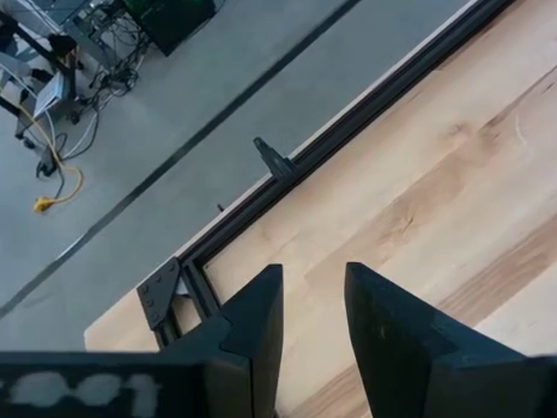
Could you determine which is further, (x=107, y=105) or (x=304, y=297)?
(x=107, y=105)

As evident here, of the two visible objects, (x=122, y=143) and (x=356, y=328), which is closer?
(x=356, y=328)

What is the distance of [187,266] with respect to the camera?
440 millimetres

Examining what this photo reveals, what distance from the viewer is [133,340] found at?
432 mm

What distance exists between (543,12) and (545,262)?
0.914 feet

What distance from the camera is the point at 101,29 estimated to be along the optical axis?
285.7 cm

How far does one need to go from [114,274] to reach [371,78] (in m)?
1.498

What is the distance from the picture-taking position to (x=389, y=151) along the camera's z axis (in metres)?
0.409

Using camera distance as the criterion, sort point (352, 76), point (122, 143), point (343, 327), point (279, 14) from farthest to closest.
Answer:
point (122, 143) → point (279, 14) → point (352, 76) → point (343, 327)

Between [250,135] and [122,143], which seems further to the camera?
[122,143]

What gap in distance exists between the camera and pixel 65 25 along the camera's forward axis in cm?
274.5

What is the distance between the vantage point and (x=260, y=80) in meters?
2.033

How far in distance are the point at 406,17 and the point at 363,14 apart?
235mm

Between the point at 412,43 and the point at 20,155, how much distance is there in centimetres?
293.7

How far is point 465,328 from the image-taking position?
0.068 meters

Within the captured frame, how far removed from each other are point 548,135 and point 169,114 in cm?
221.5

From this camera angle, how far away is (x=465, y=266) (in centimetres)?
32.1

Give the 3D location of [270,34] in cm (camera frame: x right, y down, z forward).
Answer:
(-4.6, -98.1, 218.5)

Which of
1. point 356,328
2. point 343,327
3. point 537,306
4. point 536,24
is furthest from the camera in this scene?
point 536,24

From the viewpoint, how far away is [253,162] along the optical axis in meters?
1.773

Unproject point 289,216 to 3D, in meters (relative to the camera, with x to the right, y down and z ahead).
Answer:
(0.012, 0.008, 0.429)

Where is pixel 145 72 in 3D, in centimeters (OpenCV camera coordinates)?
(-92.3, -94.7, 270.4)

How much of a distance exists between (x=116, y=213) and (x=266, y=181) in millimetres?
1865
